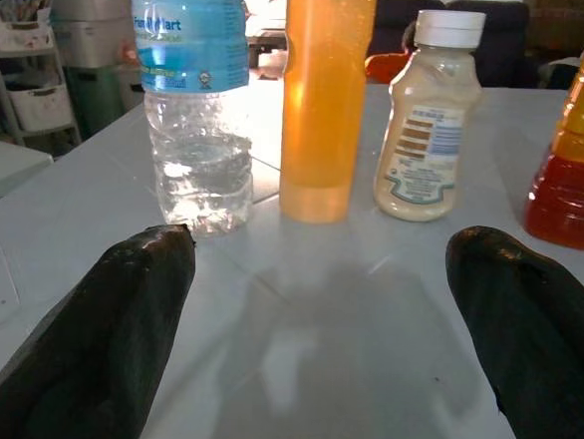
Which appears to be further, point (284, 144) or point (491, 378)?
point (284, 144)

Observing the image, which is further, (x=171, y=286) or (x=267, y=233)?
(x=267, y=233)

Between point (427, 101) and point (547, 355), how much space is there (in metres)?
0.222

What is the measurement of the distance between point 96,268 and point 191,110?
0.170 metres

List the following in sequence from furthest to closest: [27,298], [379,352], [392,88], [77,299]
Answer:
[392,88] > [27,298] > [379,352] > [77,299]

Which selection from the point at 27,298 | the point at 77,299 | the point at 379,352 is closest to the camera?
the point at 77,299

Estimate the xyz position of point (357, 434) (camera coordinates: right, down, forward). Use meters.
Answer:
(0.025, 0.084, 0.156)

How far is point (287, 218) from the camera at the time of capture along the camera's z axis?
0.987 feet

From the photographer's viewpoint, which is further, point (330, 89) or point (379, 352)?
point (330, 89)

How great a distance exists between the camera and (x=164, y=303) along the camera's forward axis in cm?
8.0

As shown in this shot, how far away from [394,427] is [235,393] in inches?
2.59

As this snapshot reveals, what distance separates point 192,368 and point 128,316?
12.6 centimetres

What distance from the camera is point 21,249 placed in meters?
0.260

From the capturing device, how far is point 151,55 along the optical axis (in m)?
0.211

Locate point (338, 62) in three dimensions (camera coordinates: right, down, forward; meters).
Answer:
(0.027, -0.093, 0.240)

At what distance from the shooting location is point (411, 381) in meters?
0.178

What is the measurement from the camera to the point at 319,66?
0.790ft

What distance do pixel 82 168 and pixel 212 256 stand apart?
20.5cm

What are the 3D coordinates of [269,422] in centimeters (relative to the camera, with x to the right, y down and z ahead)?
(-0.9, 8.0, 15.9)

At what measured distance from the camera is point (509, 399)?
7.7cm

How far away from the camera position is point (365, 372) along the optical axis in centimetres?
18.1

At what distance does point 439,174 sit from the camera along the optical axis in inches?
11.06

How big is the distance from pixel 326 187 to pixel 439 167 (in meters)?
0.079
